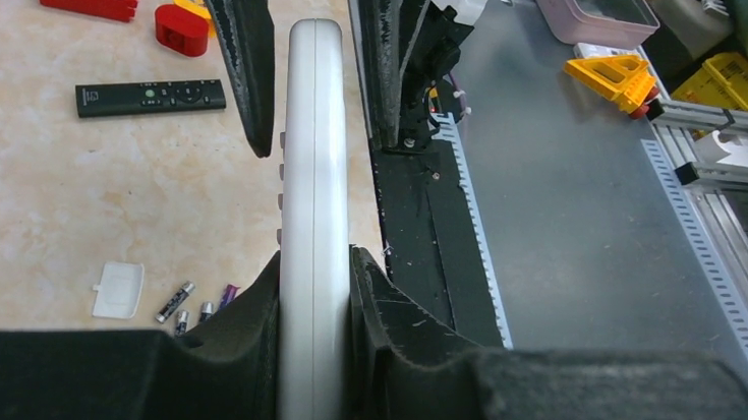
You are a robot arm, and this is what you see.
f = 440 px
Would you mind estimating how wide the red block at 180,26 is in meters? No need to be exact.
Roughly 0.06 m.
How far back from the lens is the remote in meters? No need to be exact.
Roughly 0.45 m.
The red block at 180,26 is how far from the camera in meters? No need to be exact.
Roughly 0.50 m.
